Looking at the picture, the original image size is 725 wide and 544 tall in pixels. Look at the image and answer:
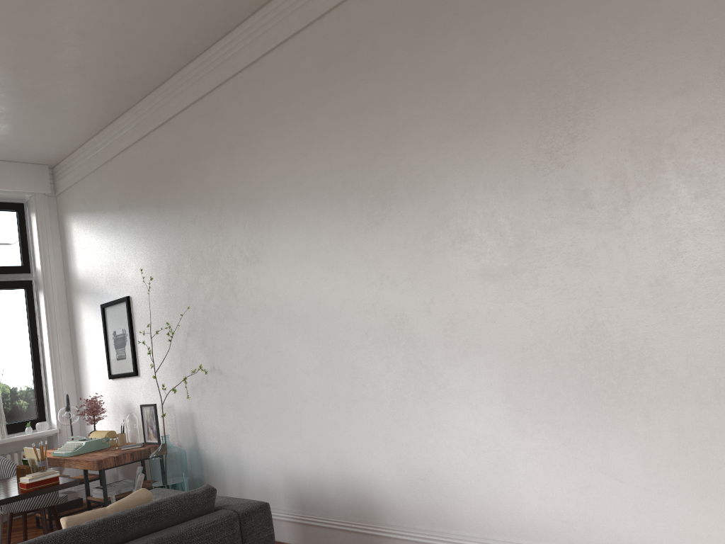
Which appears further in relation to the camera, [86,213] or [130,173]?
[86,213]

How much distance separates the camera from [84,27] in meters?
4.64

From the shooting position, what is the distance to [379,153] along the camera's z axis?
13.0ft

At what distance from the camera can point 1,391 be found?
710cm

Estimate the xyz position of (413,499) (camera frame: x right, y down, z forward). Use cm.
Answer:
(31, 133, 390)

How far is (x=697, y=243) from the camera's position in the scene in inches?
108

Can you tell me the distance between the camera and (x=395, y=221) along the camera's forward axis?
391 centimetres

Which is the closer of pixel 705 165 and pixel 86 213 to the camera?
pixel 705 165

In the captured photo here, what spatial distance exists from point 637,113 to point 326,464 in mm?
2988

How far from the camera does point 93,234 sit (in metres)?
6.92

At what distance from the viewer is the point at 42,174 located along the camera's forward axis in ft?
24.3

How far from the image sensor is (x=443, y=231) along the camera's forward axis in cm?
366

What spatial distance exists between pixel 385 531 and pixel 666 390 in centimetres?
205

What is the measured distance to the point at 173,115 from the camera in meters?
5.64

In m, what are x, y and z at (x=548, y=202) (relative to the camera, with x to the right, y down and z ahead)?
(0.95, -0.42, 3.20)

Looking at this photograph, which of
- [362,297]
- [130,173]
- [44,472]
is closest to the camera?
[362,297]

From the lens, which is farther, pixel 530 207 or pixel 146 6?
pixel 146 6

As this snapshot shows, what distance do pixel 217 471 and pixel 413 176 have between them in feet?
10.4

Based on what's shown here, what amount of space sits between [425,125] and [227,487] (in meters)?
3.44

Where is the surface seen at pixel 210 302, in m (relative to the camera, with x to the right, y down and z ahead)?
(-1.30, 0.15, 5.37)

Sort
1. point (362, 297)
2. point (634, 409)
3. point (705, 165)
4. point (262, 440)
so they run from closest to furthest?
point (705, 165) → point (634, 409) → point (362, 297) → point (262, 440)

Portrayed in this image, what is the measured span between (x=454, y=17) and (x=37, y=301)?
20.2ft

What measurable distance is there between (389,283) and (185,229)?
8.05 feet
